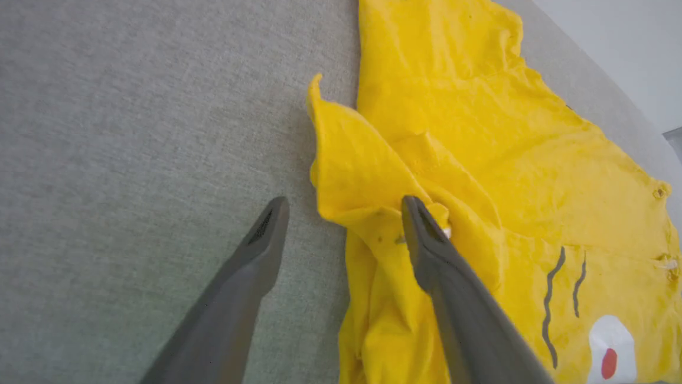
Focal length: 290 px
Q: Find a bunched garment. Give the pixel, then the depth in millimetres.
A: (x=489, y=160), 194 millimeters
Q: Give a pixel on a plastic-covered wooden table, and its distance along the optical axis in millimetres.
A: not in the image
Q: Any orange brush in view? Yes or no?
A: no
